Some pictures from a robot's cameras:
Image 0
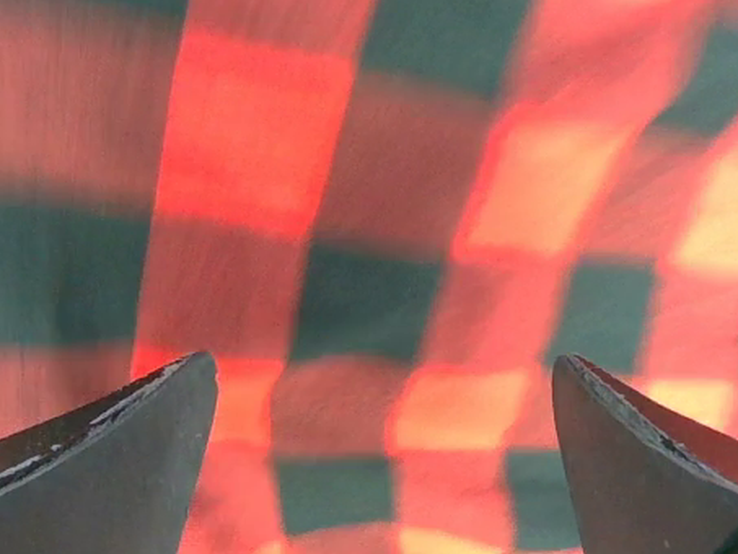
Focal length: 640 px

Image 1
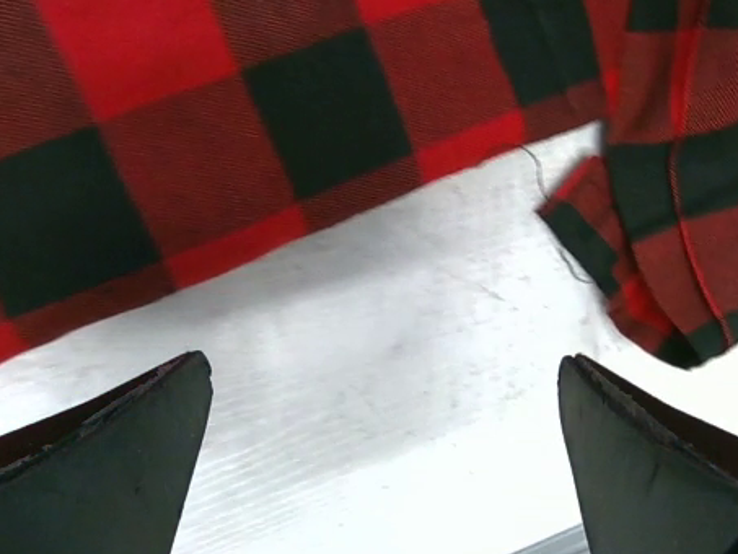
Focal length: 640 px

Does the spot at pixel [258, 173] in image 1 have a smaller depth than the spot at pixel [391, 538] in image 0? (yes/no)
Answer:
yes
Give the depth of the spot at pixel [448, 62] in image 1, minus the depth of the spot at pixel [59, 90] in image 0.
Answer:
4.0 cm
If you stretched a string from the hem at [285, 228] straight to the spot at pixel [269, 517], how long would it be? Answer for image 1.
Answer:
11.2 cm
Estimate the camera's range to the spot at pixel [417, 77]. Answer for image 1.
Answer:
19.4 cm
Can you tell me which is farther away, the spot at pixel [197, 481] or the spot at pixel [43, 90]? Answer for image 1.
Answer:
the spot at pixel [197, 481]
